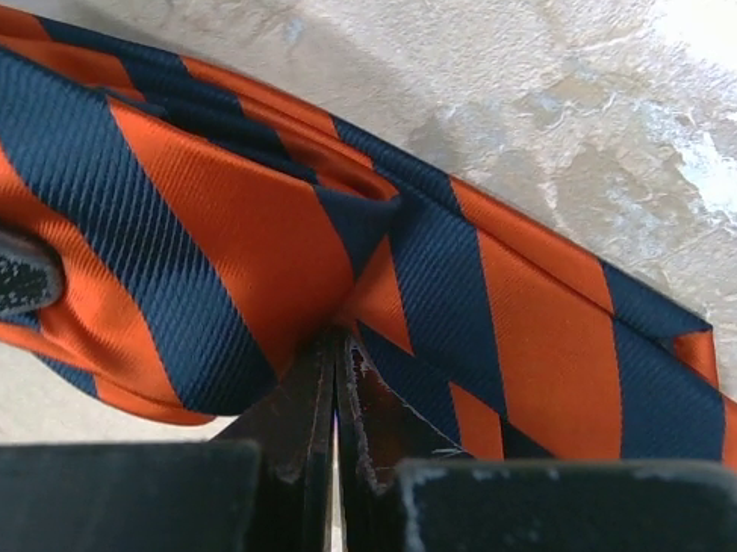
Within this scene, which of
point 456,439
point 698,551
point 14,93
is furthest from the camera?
point 456,439

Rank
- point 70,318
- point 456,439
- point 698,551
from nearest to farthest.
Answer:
point 698,551 < point 70,318 < point 456,439

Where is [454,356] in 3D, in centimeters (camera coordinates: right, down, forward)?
(1.9, 1.8, 13.4)

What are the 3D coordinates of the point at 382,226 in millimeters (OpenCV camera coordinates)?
(3, -10, 116)

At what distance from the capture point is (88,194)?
3.90 inches

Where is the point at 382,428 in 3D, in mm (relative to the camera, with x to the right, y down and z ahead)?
(2, 22, 86)

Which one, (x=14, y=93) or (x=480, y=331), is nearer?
(x=14, y=93)

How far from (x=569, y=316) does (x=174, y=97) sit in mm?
94

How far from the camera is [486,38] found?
118 mm

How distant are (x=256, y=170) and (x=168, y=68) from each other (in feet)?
0.14

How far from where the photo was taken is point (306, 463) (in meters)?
0.07

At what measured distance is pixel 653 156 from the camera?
0.12 metres

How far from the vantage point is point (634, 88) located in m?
0.11

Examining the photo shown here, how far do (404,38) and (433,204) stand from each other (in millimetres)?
35

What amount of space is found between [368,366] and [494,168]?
49mm

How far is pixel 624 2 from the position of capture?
10.9cm

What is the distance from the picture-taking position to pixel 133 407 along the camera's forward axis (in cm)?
12.4

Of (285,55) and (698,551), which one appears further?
(285,55)

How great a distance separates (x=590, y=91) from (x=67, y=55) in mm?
102

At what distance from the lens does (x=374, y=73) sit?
126 mm

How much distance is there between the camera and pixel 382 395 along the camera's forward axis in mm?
102

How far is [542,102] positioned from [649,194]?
28mm

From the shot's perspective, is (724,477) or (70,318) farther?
(70,318)
